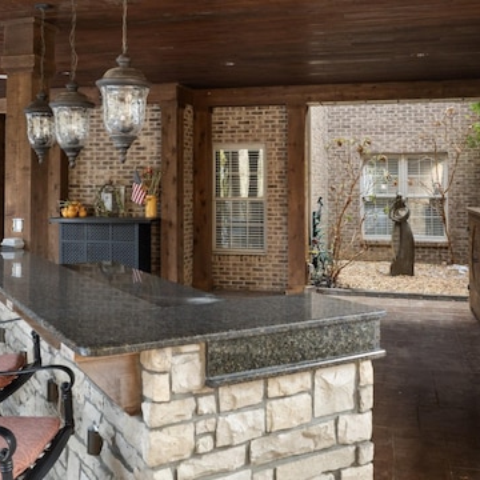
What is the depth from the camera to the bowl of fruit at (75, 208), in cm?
830.5
